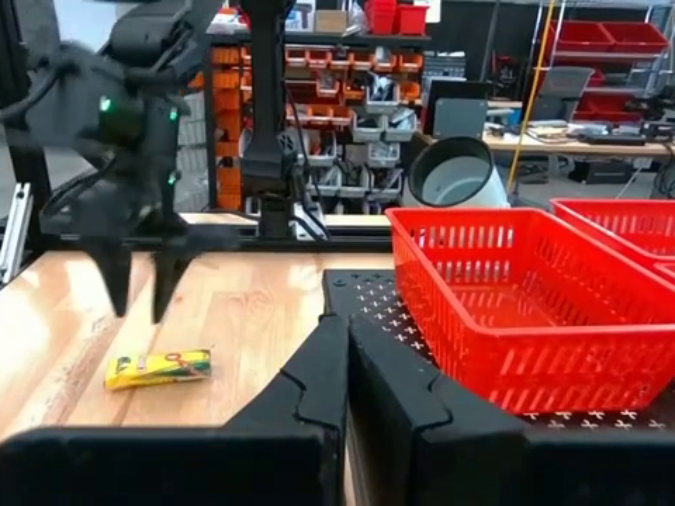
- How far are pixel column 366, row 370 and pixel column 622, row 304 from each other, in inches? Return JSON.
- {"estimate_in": 8.5}
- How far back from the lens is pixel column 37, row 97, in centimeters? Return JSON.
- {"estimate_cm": 31.6}
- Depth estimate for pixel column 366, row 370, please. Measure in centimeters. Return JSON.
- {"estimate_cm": 8.3}
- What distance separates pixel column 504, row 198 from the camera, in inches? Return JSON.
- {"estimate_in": 23.9}
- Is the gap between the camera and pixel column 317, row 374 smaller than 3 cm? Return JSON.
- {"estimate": false}
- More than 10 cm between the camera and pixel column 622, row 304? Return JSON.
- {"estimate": true}
